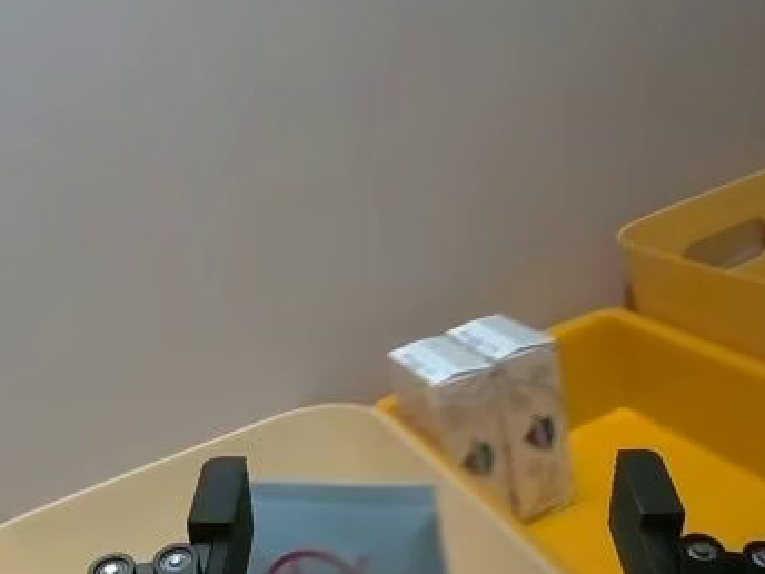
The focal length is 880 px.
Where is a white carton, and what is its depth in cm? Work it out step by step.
Position in the image: (521, 352)
Endpoints: (494, 317), (562, 506)
Span in the image = √((562 - 494)² + (506 - 317)²) = 201 px
True span ≈ 11.1 cm
Distance from the camera = focal length × true span / span in the image = 880 × 11.1 / 201 = 48.6 cm
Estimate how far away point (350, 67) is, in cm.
47.6
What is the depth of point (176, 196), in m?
0.460
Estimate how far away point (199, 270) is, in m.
0.475
